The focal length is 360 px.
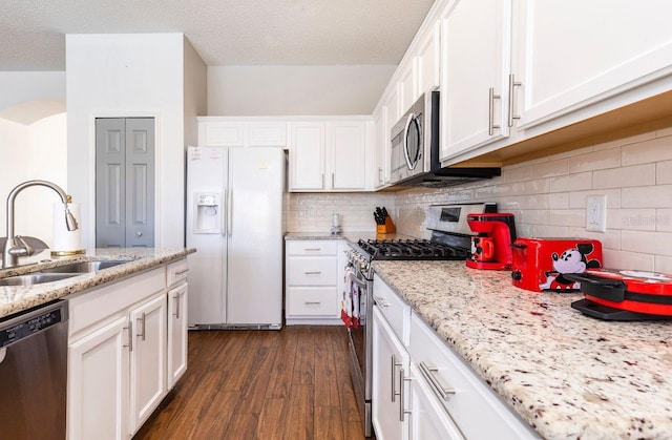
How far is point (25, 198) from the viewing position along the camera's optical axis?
5.63 m

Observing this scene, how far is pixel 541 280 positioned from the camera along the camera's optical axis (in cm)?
109

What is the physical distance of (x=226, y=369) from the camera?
8.32 ft

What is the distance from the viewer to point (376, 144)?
3584mm

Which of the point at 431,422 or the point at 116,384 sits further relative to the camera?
the point at 116,384

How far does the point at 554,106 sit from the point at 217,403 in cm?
217

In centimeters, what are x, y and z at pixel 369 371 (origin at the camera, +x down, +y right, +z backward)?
(73, 16, -174)

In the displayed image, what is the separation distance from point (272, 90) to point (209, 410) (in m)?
3.21

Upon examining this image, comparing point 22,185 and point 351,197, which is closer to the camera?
point 22,185

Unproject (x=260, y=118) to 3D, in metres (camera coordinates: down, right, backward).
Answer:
(-1.04, -0.77, -3.69)

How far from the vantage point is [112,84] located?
3.32 m

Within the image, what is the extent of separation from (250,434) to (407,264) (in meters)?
1.17

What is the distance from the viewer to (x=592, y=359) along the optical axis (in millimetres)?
594

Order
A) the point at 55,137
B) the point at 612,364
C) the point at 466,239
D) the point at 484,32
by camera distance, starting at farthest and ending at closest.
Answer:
the point at 55,137
the point at 466,239
the point at 484,32
the point at 612,364

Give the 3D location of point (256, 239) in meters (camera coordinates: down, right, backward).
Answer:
(0.19, -0.74, -3.37)

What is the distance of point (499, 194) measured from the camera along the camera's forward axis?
184 cm

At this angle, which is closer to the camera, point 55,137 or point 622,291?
point 622,291

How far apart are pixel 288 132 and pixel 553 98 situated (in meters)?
3.05

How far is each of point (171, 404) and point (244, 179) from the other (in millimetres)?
1921

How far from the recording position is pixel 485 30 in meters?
1.24

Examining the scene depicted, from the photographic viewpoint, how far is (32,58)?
3.74 m

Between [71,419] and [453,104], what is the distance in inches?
72.0

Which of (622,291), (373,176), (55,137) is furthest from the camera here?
(55,137)
